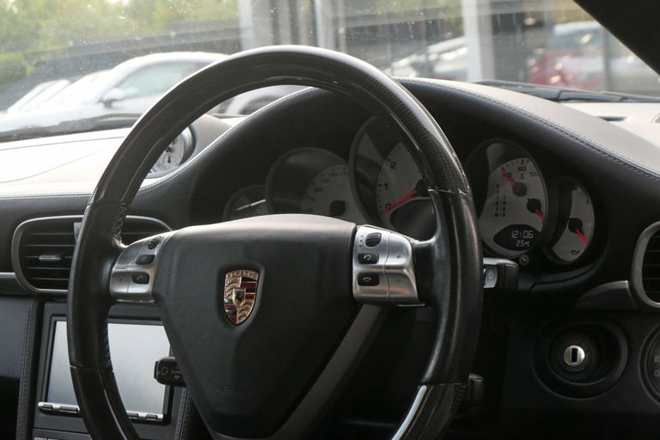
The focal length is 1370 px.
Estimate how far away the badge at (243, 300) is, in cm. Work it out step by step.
Edges: (243, 269), (235, 325)
Real size ≈ 4.1 cm
Apparent size = √((243 − 235)² + (325 − 269)²) = 57 px
Distance = focal length × real size / apparent size = 1370 × 4.1 / 57 = 98.5 cm
